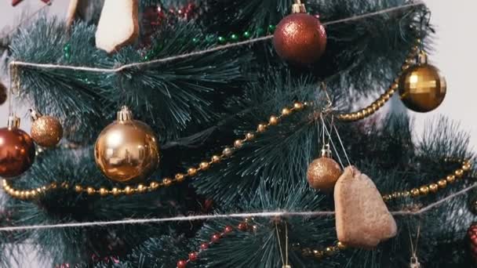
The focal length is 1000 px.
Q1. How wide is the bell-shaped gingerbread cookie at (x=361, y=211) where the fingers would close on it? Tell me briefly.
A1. Just about 53mm.

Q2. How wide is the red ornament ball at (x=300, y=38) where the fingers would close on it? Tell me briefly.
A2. Just about 58mm.

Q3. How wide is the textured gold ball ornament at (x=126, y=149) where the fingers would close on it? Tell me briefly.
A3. Just about 71mm.

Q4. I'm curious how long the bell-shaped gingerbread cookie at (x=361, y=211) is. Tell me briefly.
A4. It's 86mm long.

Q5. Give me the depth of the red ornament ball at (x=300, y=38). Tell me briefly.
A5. I'd estimate 1084mm.

